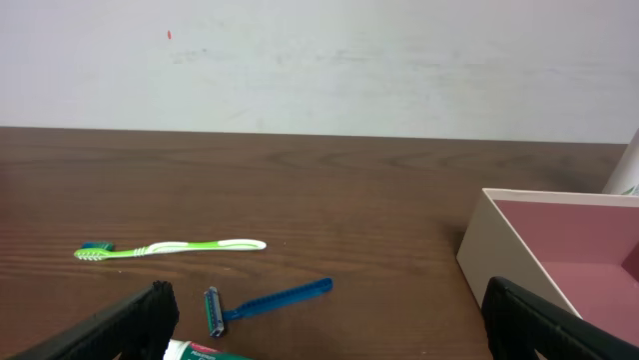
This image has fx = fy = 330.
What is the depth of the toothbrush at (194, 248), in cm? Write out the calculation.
Physical size ≈ 19.2 cm
Edge pixels: (75, 251), (264, 247)
Size in pixels = √((264 - 75)² + (251 - 247)²) = 189 px
Depth = focal length · physical size / size in pixels = 330 · 19.2 / 189 = 33.5 cm
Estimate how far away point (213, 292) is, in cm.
29.3
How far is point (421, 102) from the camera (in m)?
0.60
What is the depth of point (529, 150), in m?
0.62
